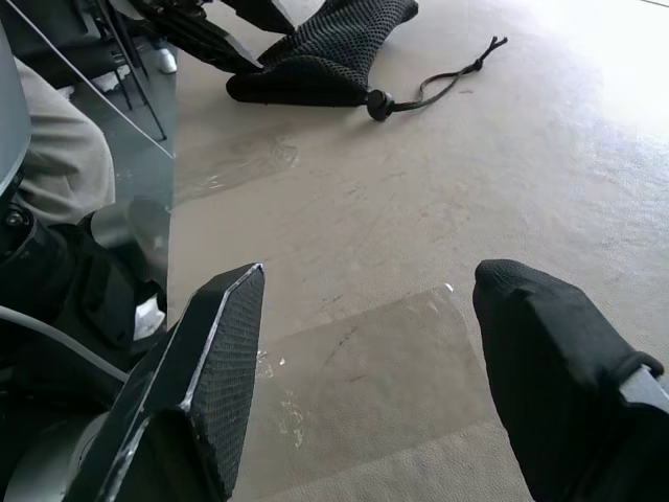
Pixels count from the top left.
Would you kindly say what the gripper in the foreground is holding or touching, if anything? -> The gripper in the foreground is open and isn't holding anything.
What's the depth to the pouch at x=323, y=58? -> 26.8cm.
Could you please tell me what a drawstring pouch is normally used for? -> Storing and carrying small items
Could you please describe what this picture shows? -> A wrist-camera view shows two dark gripper fingers over a worn grayish-beige tabletop with a clear film or tape patch on it, a black mesh pouch with a drawstring near the top, and part of a seated person at the left.
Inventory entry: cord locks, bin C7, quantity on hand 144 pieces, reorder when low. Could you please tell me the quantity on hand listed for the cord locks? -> 144 pieces
